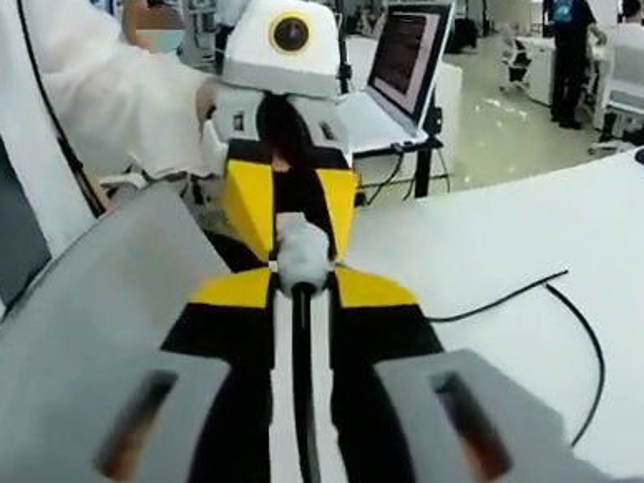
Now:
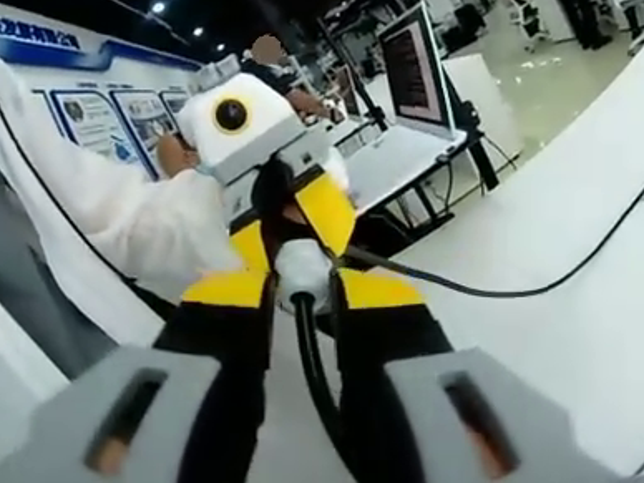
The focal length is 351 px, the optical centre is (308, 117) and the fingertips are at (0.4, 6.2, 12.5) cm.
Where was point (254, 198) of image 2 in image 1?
[261, 129]
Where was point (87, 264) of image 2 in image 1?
[30, 106]
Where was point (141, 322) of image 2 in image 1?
[59, 187]
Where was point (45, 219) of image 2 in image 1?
[7, 42]
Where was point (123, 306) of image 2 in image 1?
[48, 162]
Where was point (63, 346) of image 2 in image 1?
out of view
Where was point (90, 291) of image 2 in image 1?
[23, 138]
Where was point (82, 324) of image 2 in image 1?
[4, 175]
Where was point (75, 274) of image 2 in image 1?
[16, 115]
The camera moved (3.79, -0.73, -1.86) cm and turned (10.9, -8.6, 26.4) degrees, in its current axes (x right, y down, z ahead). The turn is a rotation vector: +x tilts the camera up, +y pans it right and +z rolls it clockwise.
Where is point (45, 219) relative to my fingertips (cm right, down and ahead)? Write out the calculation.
In image 1: (7, 42)
Lens distortion: too large to triangulate
Depth: about 23.8 cm
Right of the camera: about -23.5 cm
Down from the camera: about 9.2 cm
Offset = (right, down, depth) - fingertips = (-23.5, 9.2, 23.8) - (0.4, 6.2, 12.5) = (-23.9, 3.0, 11.3) cm
Between the fingers? no
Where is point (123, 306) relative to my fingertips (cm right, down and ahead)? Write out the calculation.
In image 1: (48, 162)
Lens distortion: large, but it mostly cancels out here
With the camera's turn undone = (48, 162) rotated by (-10.9, 8.6, -26.4) degrees = (165, 323)
Shift in x = 165 - 123 = 42 px
Pixels from centre = 165 - 308 = -143 px
Depth = (focal length * move right - pixels from centre * move ahead) / shift = (351 * 3.79 - (-143) * (-1.86)) / 42 = (1330.29 - 265.98) / 42 = 1064.31 / 42 = 25.3 cm
Right of the camera: about -16.9 cm
Down from the camera: about 17.3 cm
Offset = (right, down, depth) - fingertips = (-16.9, 17.3, 25.3) - (0.4, 6.2, 12.5) = (-17.3, 11.1, 12.8) cm
Between the fingers? no
